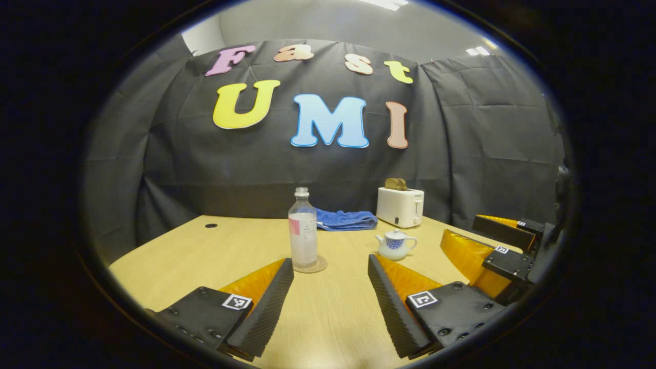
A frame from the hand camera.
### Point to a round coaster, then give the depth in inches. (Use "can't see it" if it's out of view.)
(315,267), 14 inches

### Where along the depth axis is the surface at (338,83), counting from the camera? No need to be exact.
about 29 inches

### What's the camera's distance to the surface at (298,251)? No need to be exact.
about 13 inches

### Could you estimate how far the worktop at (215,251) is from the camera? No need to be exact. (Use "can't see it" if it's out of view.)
about 15 inches

